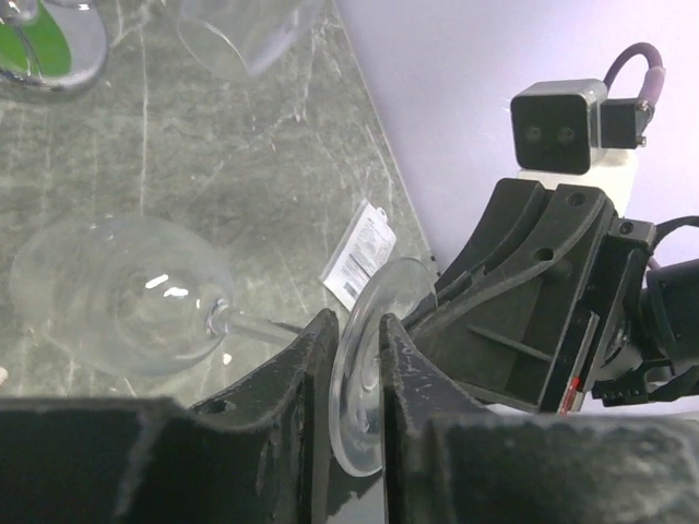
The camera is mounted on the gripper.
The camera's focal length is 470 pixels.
1. Find the real distance, not the image one, between the white tag at column 359, row 253 and the spot at pixel column 179, row 45. Don't guess: give 'NOT_FOUND' if it isn't shown.
~32 cm
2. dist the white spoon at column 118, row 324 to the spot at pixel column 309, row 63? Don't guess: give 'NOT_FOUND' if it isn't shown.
NOT_FOUND
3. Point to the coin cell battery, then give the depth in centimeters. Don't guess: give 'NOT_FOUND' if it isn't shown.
NOT_FOUND
